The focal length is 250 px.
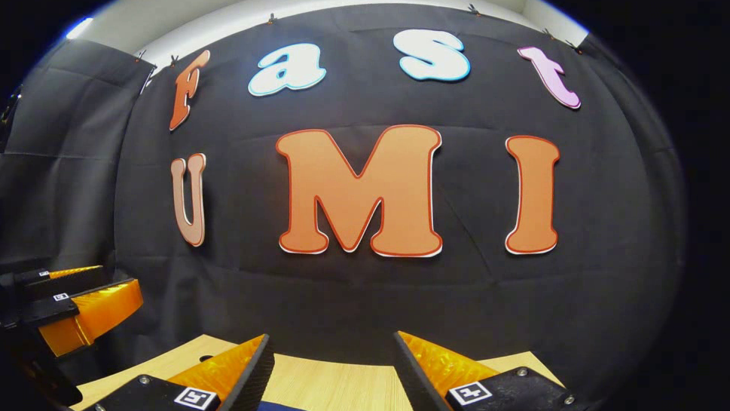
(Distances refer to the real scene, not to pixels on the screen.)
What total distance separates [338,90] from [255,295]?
2.081 ft

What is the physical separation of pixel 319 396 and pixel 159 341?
0.678 metres

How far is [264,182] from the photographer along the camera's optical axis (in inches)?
20.93

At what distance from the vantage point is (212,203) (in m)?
0.553

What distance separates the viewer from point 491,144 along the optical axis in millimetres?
484

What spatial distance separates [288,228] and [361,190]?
0.191 meters

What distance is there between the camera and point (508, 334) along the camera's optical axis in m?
0.492

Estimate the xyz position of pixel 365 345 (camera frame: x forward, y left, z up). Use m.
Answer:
(0.537, -0.017, -0.414)

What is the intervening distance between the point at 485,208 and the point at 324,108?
0.439m

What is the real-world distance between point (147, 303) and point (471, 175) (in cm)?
109.1

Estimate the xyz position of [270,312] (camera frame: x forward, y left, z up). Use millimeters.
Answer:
(558, 251, -329)

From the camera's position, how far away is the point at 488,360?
499mm

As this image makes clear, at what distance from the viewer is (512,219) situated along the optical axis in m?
0.481

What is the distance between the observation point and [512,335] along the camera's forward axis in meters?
0.490

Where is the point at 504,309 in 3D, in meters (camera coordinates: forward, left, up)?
(0.491, -0.373, -0.281)

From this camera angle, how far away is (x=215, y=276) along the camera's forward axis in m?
0.573

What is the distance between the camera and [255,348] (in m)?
0.105

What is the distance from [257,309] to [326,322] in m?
0.205
